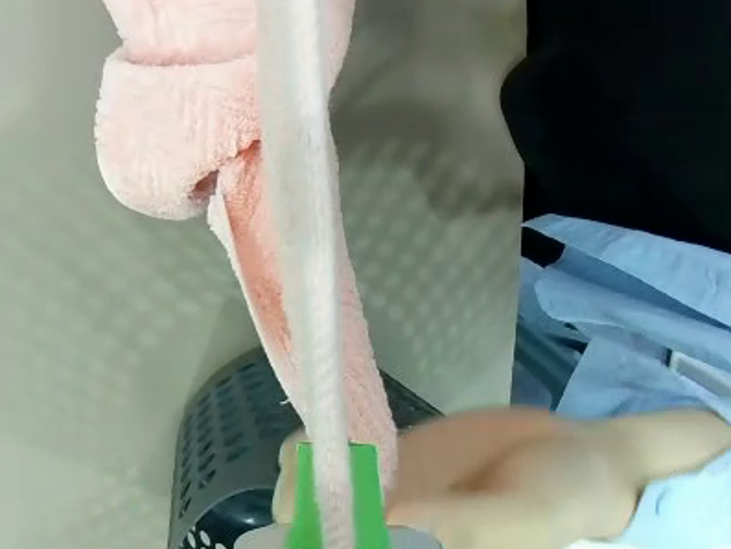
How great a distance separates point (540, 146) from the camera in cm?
53.6

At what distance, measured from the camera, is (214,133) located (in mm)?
358

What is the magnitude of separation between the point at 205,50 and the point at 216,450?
238 millimetres

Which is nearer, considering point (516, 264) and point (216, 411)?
point (216, 411)

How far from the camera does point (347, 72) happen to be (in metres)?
0.493

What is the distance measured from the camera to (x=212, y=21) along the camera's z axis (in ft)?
1.213

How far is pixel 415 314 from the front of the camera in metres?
0.564

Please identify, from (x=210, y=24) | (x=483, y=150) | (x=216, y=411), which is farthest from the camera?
(x=483, y=150)

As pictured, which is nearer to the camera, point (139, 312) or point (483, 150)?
point (139, 312)

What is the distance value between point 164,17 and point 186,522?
0.298 m

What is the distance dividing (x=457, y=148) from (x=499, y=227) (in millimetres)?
81

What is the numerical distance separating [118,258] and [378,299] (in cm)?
21.1

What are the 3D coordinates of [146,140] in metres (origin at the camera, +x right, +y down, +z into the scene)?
(-0.127, -0.079, 0.371)

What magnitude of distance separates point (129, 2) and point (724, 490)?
44.5 cm

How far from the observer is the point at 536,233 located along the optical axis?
0.565 meters

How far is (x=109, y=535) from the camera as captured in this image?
1.727ft

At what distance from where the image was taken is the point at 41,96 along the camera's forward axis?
423 mm

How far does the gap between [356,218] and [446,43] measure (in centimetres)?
15.9

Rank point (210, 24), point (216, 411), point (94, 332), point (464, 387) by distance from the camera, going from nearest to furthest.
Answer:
1. point (210, 24)
2. point (216, 411)
3. point (94, 332)
4. point (464, 387)

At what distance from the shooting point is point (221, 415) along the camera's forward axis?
43.1 cm

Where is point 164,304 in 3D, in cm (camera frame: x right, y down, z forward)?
(-15.3, 2.3, 49.2)

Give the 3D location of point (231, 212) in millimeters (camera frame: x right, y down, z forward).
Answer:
(-74, -34, 362)

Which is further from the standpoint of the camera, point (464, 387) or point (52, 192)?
point (464, 387)
